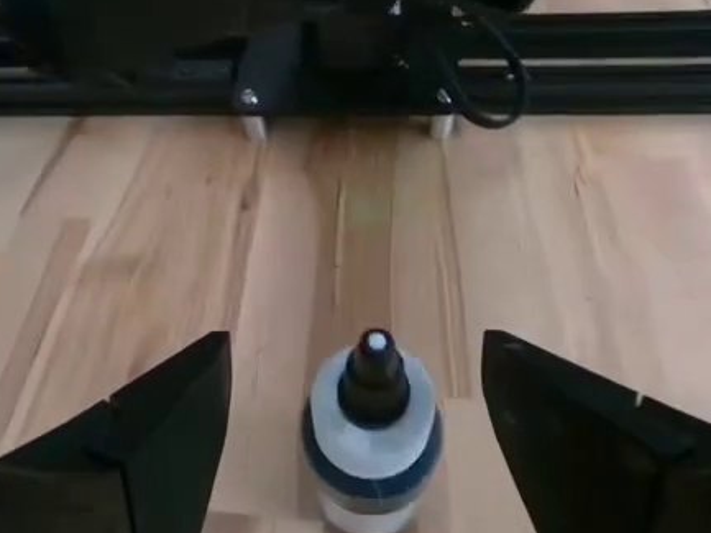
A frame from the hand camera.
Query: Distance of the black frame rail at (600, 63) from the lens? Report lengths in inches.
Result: About 13.2 in.
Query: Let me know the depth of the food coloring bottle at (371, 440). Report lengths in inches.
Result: About 4.4 in.
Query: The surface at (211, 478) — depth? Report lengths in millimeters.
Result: About 90 mm.
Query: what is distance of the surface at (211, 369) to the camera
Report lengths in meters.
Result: About 0.086 m.
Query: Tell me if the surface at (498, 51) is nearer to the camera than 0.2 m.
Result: No.
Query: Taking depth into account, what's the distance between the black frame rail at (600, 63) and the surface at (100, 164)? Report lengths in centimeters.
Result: About 30.6 cm.
